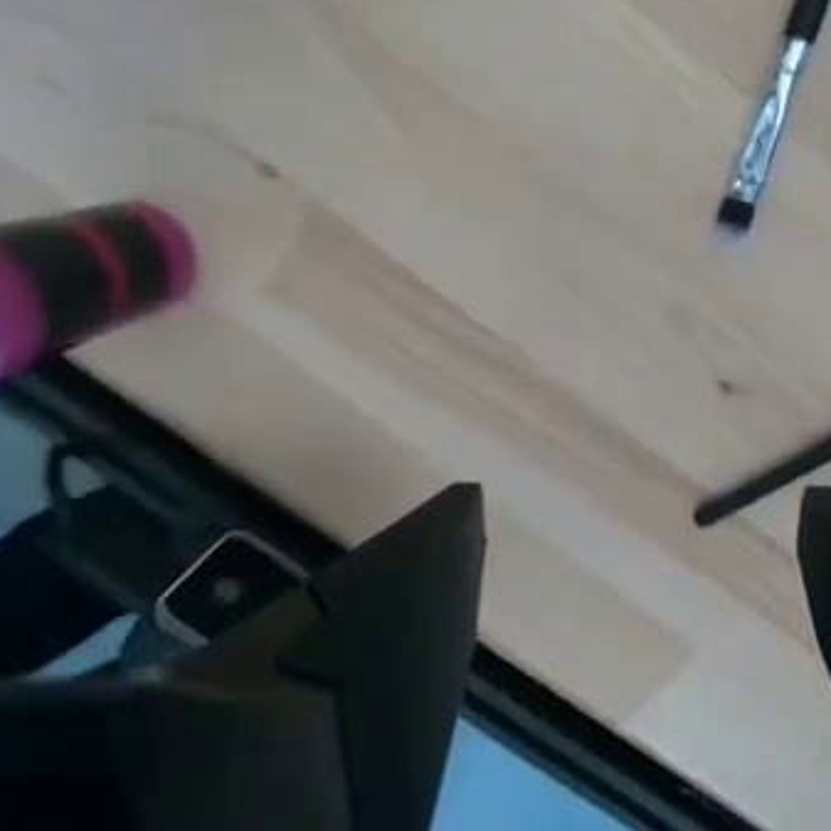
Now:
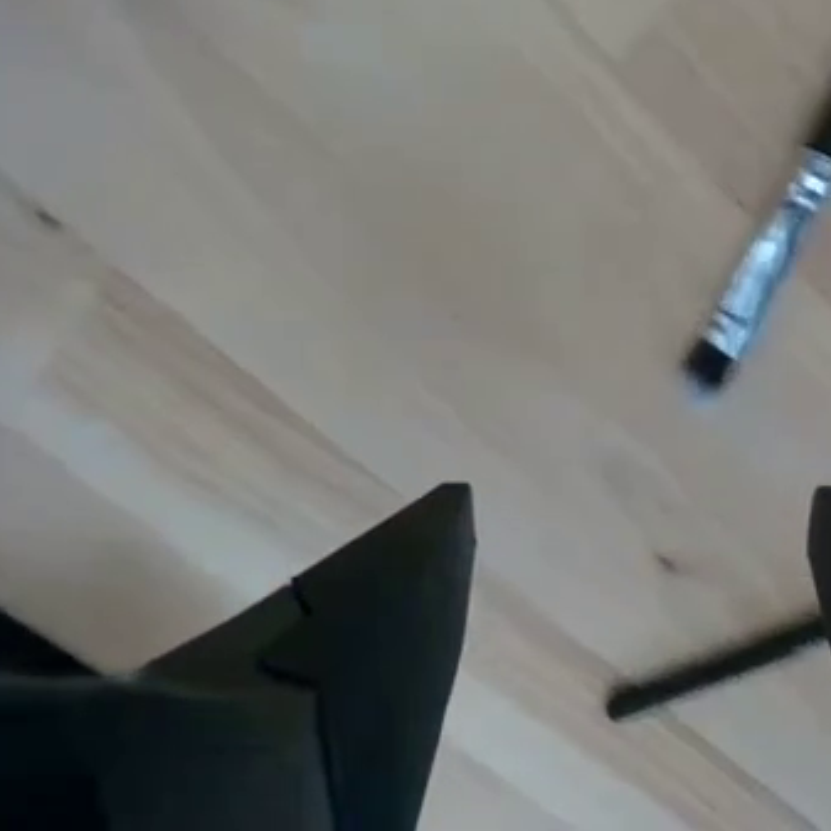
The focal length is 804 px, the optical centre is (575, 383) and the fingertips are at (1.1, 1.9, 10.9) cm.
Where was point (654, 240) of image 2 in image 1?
[682, 128]
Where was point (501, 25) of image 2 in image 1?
out of view
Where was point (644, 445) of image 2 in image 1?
[695, 290]
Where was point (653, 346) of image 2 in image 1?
[691, 211]
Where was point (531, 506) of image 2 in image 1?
[617, 350]
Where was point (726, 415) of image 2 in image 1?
[753, 257]
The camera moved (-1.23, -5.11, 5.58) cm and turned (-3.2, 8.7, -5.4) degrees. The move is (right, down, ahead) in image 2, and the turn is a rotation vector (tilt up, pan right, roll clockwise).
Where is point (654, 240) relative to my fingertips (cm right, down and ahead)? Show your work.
Match in image 1: (682, 128)
Lens distortion: small
Corrected for the turn = (682, 128) rotated by (3.2, -8.7, 5.4) degrees = (586, 86)
Parallax in y = 86 - 240 = -154 px
Pixels from centre = 86 - 383 = -297 px
Depth = (focal length * move down - pixels from centre * move ahead) / parallax = (804 * (-5.11) - (-297) * 5.58) / (-154) = (-4108.44 - (-1657.26)) / (-154) = -2451.18 / (-154) = 15.9 cm
Right of the camera = (x - centre x) * depth / focal length = (654 - 575) * 15.9 / 804 = 1.6 cm
Down from the camera = (y - centre y) * depth / focal length = (240 - 383) * 15.9 / 804 = -2.8 cm
From the fingertips = (right, down, depth) - fingertips = (1.6, -2.8, 15.9) - (1.1, 1.9, 10.9) = (0.5, -4.7, 5.0) cm
Would the fingertips close on that exact spot? no
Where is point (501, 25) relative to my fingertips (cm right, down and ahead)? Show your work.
Match in image 1: out of view, so can't triangulate
Depth ~ 14.1 cm
Right of the camera = (x - centre x) * depth / focal length = (501 - 575) * 14.1 / 804 = -1.3 cm
Down from the camera = (y - centre y) * depth / focal length = (25 - 383) * 14.1 / 804 = -6.3 cm
From the fingertips = (right, down, depth) - fingertips = (-1.3, -6.3, 14.1) - (1.1, 1.9, 10.9) = (-2.4, -8.2, 3.2) cm
Would the fingertips close on that exact spot? no
